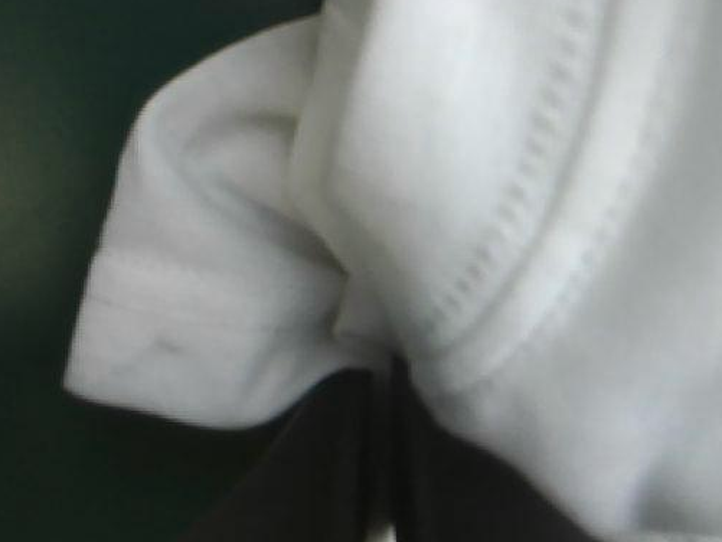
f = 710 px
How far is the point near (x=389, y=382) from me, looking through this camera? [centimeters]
approximately 10.9 centimeters
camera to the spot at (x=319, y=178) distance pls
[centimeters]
approximately 9.7 centimeters
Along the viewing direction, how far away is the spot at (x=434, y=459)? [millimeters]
approximately 84 millimeters
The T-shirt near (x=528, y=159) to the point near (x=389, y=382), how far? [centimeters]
approximately 4.0 centimeters
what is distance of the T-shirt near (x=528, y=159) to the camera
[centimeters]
approximately 9.1 centimeters
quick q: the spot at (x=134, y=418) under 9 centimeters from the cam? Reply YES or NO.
NO
